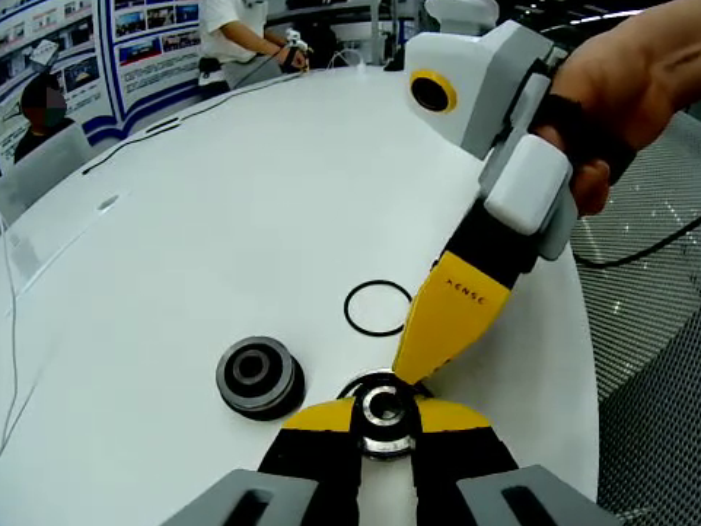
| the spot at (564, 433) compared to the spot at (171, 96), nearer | spot at (564, 433) |
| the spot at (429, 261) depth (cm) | 21.5 |
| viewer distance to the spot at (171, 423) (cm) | 13.3 |
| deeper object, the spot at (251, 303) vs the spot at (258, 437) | spot at (251, 303) |
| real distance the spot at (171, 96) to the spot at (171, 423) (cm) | 258.3 |
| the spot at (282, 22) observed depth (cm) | 203.6 |
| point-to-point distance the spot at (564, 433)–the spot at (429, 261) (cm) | 14.6 |
